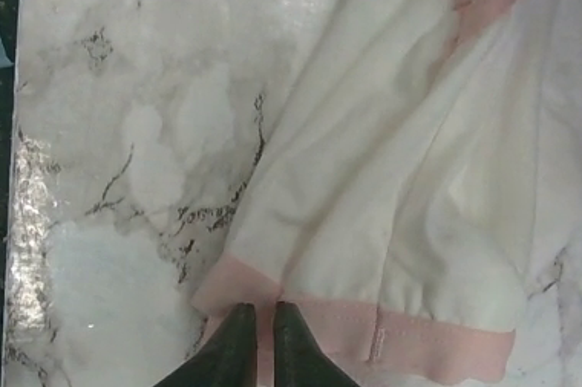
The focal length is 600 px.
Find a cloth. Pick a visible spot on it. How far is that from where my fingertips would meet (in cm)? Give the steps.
Where the fingertips would meet: at (264, 316), depth ≈ 14.9 cm
Cloth: at (385, 217), depth ≈ 15.3 cm
Ahead = object depth - fingertip depth = 15.3 - 14.9 = 0.4 cm
Right of the fingertips ≈ 3.0 cm
Down from the fingertips ≈ -2.5 cm
Total distance = √(ahead² + right² + down²) = √(0.4² + 3.0² + (-2.5)²) = 3.9 cm
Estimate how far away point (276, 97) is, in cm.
15.7
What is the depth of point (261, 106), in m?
0.157
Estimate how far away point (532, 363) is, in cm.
19.2
